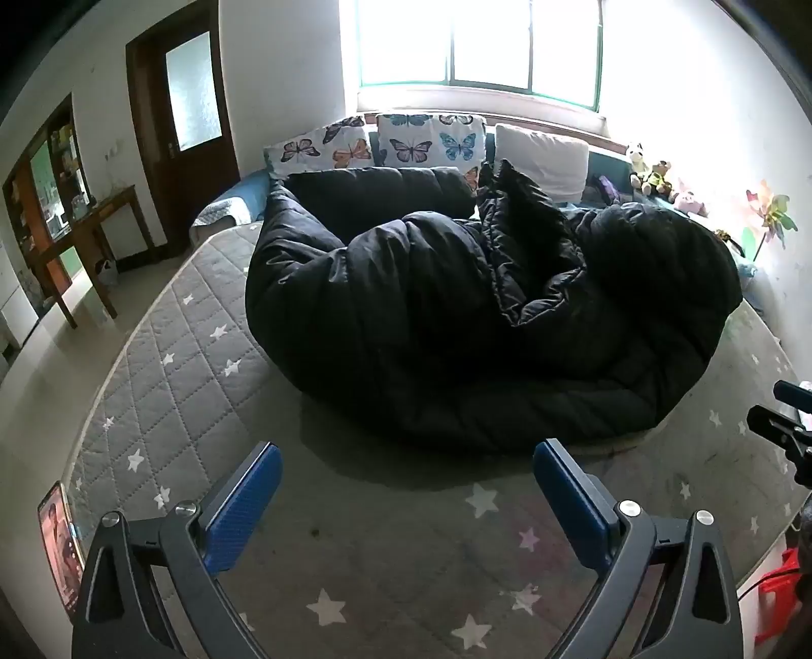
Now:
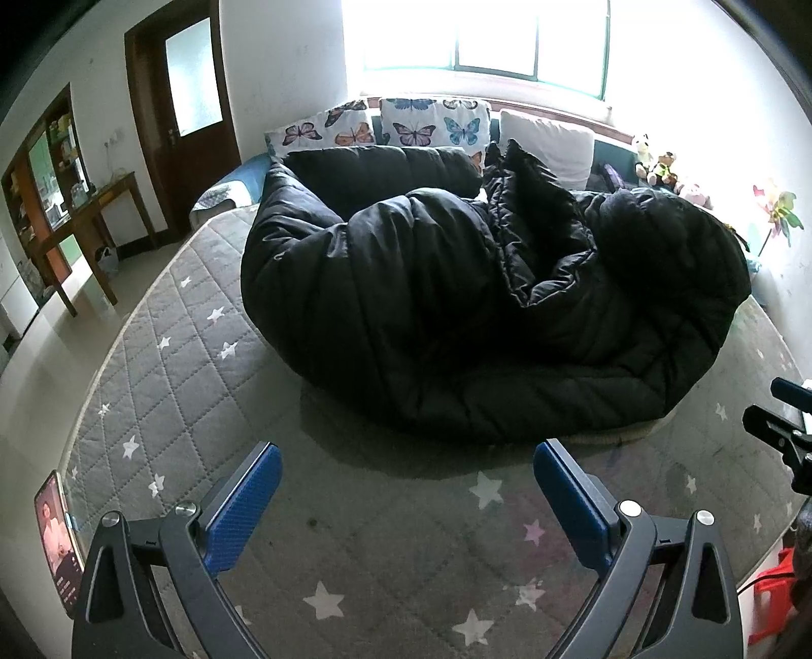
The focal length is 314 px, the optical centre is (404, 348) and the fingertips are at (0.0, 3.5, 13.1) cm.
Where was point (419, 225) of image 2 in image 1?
[415, 250]
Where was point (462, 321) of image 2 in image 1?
[457, 340]
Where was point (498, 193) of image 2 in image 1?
[490, 215]
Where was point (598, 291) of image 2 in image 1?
[588, 307]
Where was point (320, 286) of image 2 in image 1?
[322, 309]
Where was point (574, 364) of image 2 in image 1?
[566, 378]
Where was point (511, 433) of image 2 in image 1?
[505, 445]
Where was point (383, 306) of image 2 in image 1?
[382, 328]
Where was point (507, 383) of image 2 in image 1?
[501, 398]
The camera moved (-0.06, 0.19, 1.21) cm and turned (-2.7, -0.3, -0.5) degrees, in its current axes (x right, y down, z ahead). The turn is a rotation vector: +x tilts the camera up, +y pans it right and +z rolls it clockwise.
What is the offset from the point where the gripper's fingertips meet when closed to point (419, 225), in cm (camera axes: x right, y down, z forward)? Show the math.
In image 1: (415, 250)
Lens distortion: small
Without the rotation = (415, 250) rotated by (2.7, 0.3, 0.5) degrees = (418, 234)
Parallax in y = 234 - 225 = 9 px, too small to triangulate
Estimated depth: about 19.1 cm
Right of the camera: about 0.9 cm
Down from the camera: about -7.9 cm
From the fingertips = (right, down, depth) - fingertips = (0.9, -7.9, 19.1) - (0.0, 3.5, 13.1) = (0.9, -11.4, 6.0) cm
Would closing now pinch that exact spot? no
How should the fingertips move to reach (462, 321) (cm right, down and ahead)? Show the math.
In image 1: (457, 340)
Lens distortion: small
Without the rotation = (457, 340) rotated by (2.7, 0.3, 0.5) degrees = (459, 326)
Parallax in y = 326 - 321 = 5 px, too small to triangulate
Estimated depth: about 21.5 cm
Right of the camera = (x - centre x) * depth / focal length = (462 - 404) * 21.5 / 314 = 4.0 cm
Down from the camera = (y - centre y) * depth / focal length = (321 - 348) * 21.5 / 314 = -1.8 cm
From the fingertips = (right, down, depth) - fingertips = (4.0, -1.8, 21.5) - (0.0, 3.5, 13.1) = (4.0, -5.3, 8.4) cm
Would closing now pinch that exact spot? no
